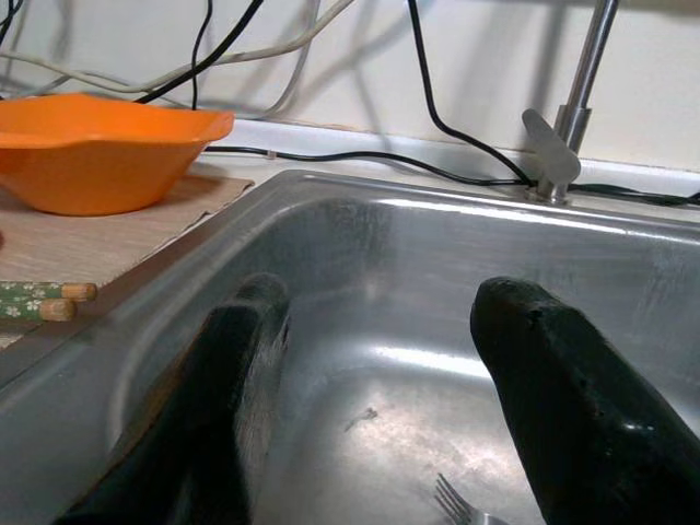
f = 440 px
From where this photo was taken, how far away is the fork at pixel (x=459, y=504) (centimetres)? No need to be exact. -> Around 32 centimetres.
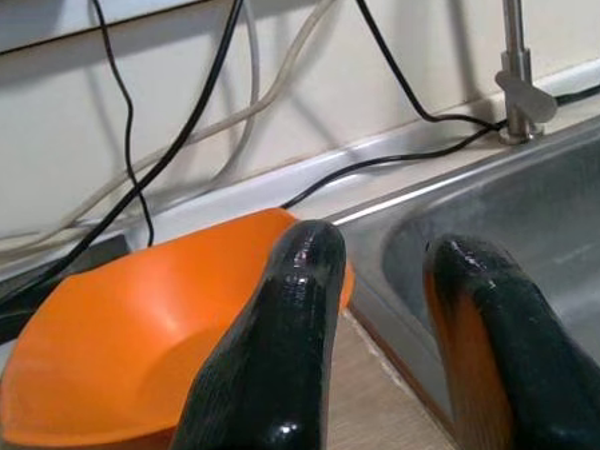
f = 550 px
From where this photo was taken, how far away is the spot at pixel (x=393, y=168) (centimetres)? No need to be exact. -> Around 55 centimetres.
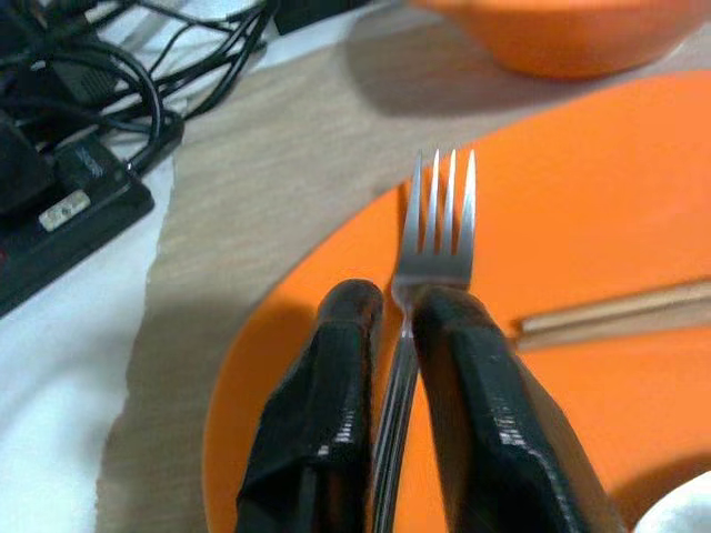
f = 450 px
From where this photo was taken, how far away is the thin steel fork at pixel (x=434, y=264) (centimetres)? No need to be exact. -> Around 15 centimetres.
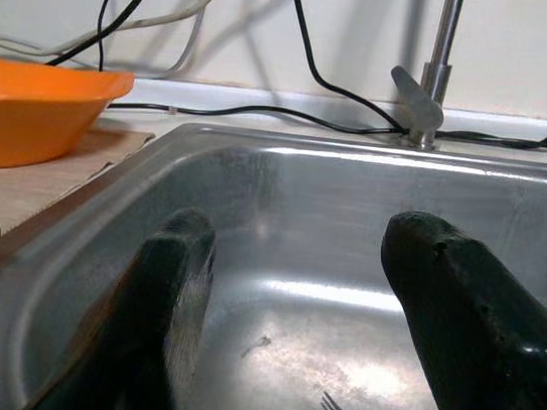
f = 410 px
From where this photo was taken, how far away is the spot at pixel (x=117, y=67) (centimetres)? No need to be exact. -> Around 51 centimetres.
